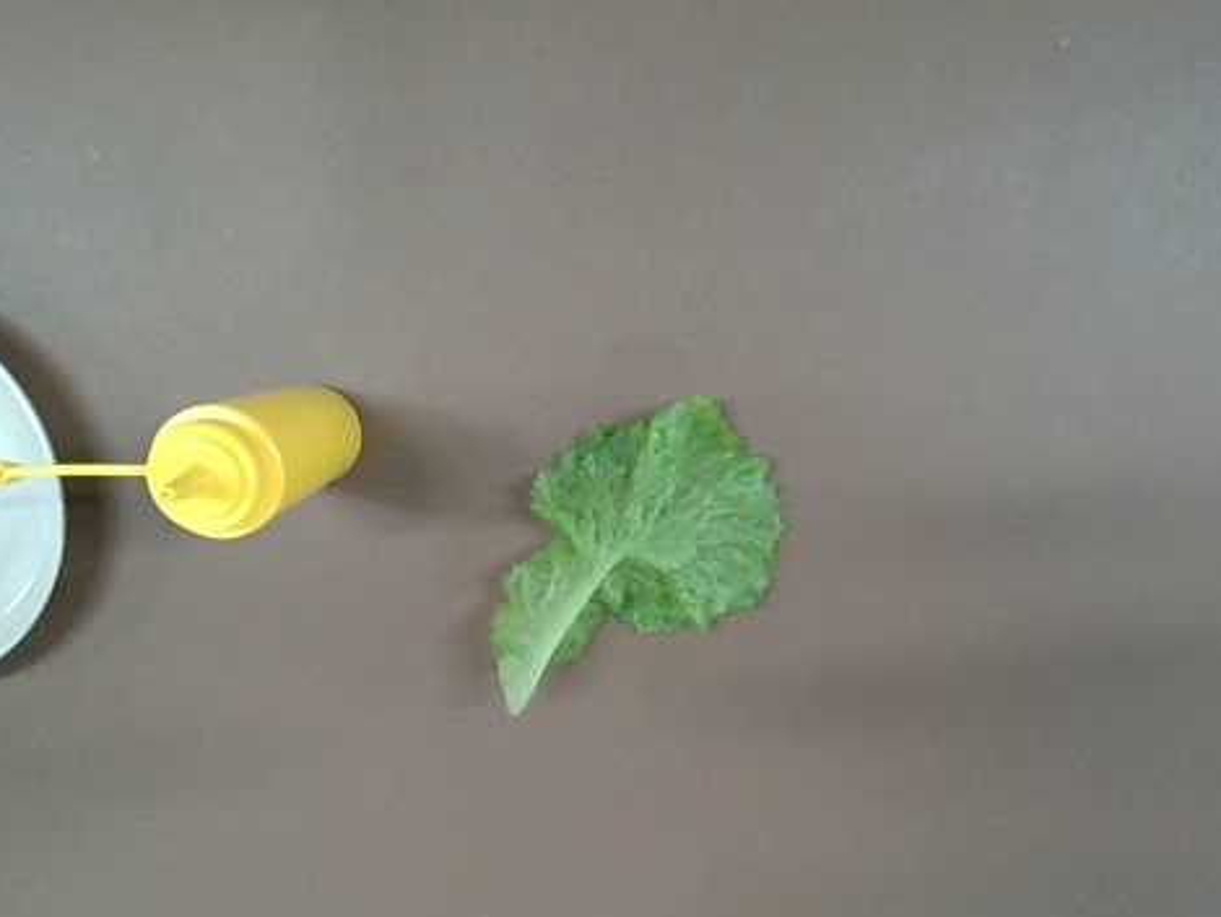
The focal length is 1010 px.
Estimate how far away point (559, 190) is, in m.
0.46
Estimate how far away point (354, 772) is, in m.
0.54
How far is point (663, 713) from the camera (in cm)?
53.1
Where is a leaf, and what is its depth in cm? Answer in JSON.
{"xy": [648, 541], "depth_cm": 48.6}
